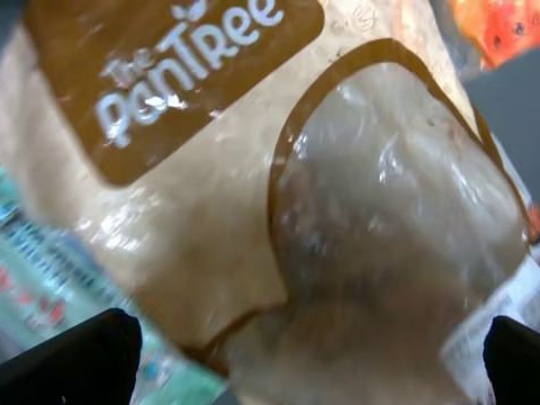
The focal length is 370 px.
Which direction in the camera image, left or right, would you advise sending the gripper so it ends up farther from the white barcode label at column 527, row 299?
Left
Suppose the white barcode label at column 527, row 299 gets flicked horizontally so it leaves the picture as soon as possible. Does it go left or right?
Right
